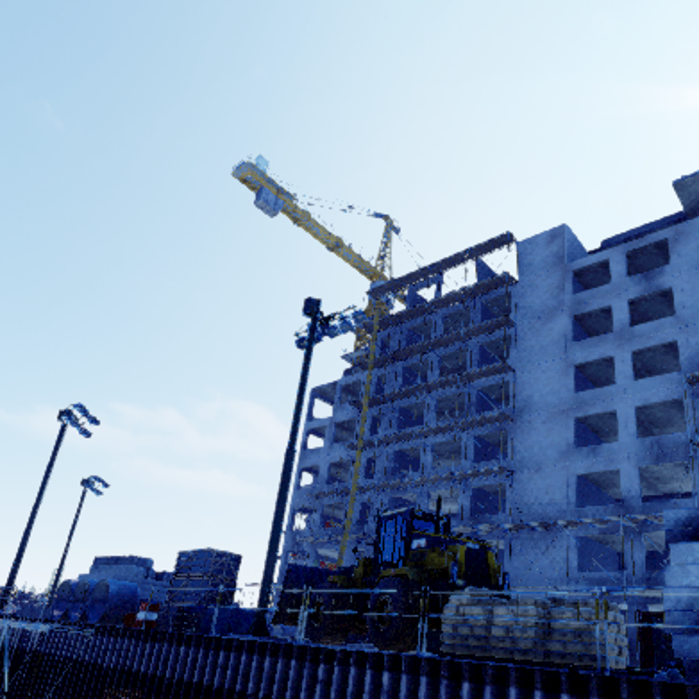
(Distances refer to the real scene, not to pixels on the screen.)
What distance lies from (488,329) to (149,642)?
112 feet

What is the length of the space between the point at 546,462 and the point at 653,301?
13.6m

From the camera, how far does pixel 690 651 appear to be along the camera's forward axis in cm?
814

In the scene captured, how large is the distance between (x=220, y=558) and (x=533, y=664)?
12161 millimetres

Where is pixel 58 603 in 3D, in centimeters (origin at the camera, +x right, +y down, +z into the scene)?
(-1258, 1116, 2530)

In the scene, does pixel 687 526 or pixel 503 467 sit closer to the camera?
pixel 687 526

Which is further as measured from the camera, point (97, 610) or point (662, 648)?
point (97, 610)

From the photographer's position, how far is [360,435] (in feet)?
156

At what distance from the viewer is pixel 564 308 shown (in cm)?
4147

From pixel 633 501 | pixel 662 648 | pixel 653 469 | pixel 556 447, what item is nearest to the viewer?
pixel 662 648

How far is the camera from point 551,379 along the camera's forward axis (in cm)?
3946

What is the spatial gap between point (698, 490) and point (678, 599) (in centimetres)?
2513

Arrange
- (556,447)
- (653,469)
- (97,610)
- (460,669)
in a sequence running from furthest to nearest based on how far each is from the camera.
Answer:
(556,447)
(653,469)
(97,610)
(460,669)

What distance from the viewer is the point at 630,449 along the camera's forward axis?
33.1 metres

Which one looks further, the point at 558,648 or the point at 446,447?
the point at 446,447

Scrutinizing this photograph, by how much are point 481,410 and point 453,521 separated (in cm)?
939

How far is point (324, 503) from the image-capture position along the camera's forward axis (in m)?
50.7

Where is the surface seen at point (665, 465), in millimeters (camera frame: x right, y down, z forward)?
(19575, 7152, 32787)

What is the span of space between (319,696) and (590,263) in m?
37.5

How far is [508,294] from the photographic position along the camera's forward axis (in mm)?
46295

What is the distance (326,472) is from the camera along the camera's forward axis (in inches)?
2060

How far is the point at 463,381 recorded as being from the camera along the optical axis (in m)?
44.7

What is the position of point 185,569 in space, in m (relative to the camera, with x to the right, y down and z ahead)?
(-5.68, 7.75, 19.96)
